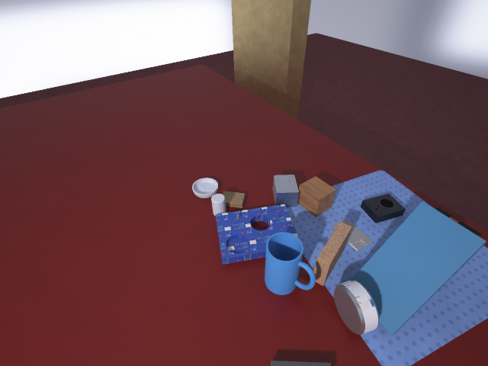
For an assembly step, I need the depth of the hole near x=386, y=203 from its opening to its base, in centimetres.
1.4
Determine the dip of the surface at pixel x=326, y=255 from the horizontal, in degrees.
0
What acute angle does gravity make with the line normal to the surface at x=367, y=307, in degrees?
29
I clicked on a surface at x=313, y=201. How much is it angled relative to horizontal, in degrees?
89
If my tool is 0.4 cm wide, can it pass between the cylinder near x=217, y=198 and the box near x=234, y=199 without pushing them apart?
Yes.
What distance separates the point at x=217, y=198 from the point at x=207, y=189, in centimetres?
11.0
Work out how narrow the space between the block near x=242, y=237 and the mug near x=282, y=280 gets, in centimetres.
2.6
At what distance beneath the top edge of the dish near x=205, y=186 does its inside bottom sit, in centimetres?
1.3
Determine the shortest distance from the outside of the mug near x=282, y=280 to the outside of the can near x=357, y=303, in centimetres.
3.8
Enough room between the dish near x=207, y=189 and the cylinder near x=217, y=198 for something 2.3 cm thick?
Yes.
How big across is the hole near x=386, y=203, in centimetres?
3.1
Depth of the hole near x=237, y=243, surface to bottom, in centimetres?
1.0
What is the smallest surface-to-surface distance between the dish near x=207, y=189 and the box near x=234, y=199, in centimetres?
2.0
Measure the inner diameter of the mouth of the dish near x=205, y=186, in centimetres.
6.7
